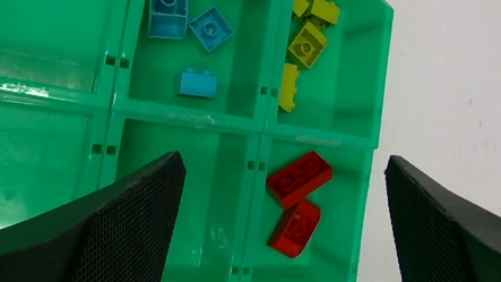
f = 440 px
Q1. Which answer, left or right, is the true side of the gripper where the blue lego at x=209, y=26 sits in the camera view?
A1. Left

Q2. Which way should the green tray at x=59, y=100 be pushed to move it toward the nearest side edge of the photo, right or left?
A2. Left

